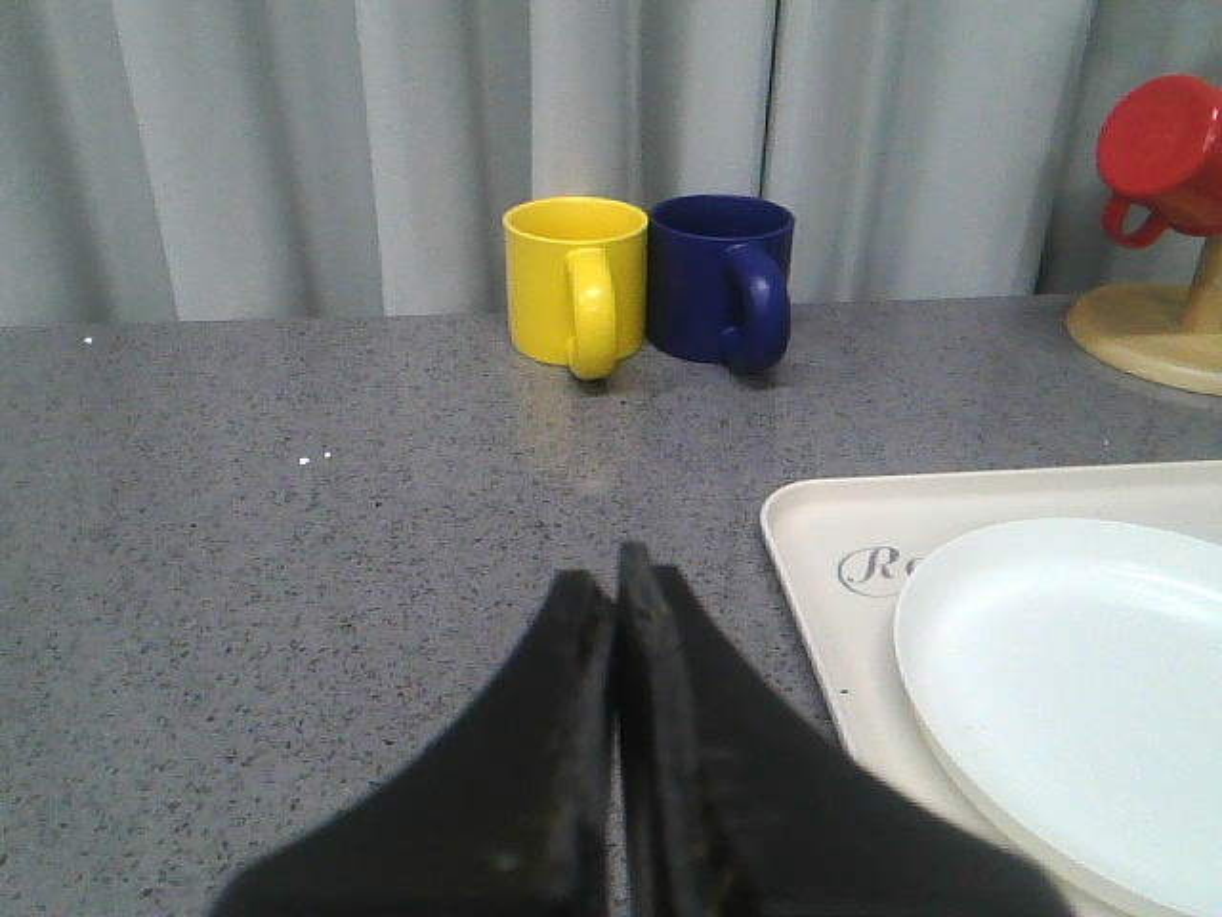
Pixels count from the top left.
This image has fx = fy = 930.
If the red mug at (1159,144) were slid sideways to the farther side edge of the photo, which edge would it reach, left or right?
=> left
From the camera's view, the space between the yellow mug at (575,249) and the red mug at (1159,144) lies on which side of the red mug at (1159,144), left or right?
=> left
